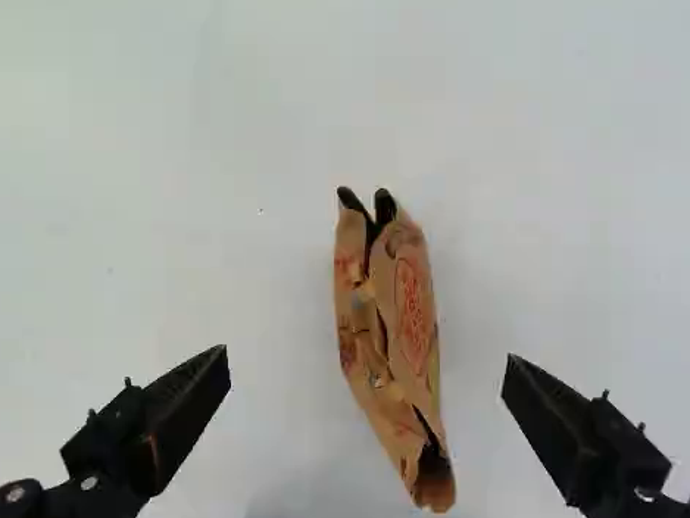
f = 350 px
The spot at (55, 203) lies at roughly 81.2 cm from the camera.
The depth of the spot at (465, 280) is 74.9 cm.
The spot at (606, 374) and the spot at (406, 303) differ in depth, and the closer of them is the spot at (406, 303).
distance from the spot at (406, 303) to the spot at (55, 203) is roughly 80.7 cm
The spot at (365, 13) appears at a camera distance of 81.6 cm.
